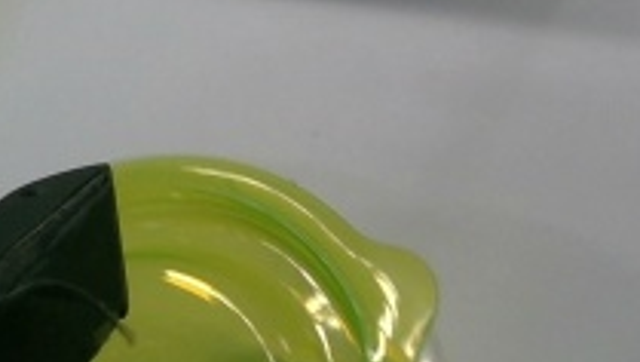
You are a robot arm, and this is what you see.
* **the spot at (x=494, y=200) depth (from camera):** 0.176 m
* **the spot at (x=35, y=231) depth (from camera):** 0.074 m
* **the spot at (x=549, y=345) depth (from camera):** 0.151 m
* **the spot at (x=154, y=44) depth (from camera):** 0.259 m
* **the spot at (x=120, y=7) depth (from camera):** 0.280 m
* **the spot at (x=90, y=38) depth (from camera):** 0.274 m
